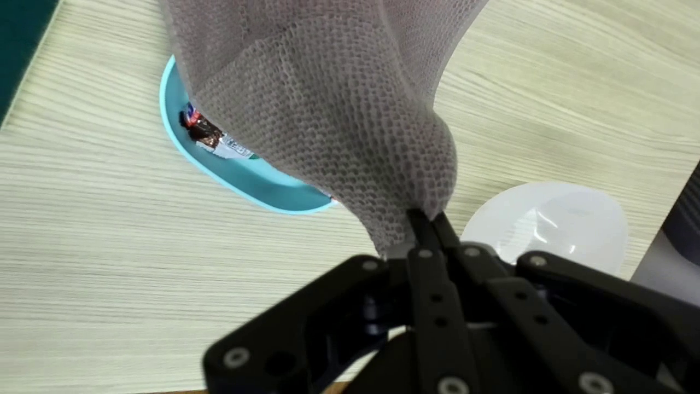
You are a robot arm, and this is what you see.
* **farther one between the blue tray at (276,191) and the spot at (92,32):** The blue tray at (276,191).
* **camera range to the spot at (525,140):** 0.455 metres.
* **the spot at (556,340) depth estimate:** 0.081 metres.
* **farther from camera (the spot at (400,350) vs the spot at (218,263)):** The spot at (218,263).
* **range to the spot at (210,238):** 0.384 metres.
* **distance from camera to the spot at (252,167):** 0.365 metres.
* **Euclidean distance the blue tray at (276,191) to the spot at (556,340):** 0.315 metres.
